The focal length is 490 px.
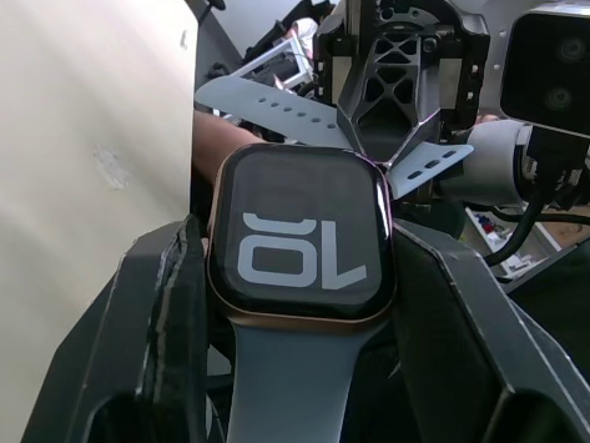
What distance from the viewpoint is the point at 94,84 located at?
0.306 m

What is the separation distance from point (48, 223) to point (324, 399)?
16.0 cm

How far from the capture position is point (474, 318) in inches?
2.66

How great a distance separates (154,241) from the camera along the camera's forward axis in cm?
8.5

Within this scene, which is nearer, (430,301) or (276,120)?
(430,301)

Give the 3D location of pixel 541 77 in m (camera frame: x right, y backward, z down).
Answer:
(0.089, -0.182, -0.052)

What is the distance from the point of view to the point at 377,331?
0.086m

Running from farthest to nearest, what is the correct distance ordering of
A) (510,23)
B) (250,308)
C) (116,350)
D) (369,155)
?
1. (510,23)
2. (369,155)
3. (250,308)
4. (116,350)

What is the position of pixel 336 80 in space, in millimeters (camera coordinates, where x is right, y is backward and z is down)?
(13, -163, -47)

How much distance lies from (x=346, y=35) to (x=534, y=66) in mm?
73

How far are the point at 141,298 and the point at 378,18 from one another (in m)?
0.133

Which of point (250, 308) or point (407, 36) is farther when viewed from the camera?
point (407, 36)

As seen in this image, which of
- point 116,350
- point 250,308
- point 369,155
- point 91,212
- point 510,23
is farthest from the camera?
point 91,212

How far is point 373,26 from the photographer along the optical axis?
156 mm

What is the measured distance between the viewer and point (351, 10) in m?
0.151

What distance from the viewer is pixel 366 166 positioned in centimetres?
10.8

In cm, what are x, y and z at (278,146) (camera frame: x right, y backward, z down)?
(-0.4, -11.1, -1.7)

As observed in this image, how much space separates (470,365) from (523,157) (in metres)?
0.242

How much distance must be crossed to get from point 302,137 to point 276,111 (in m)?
0.019

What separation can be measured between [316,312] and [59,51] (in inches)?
10.96

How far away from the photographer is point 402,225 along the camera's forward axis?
100 millimetres

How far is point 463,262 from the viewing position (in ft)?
0.263

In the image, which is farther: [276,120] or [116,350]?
[276,120]
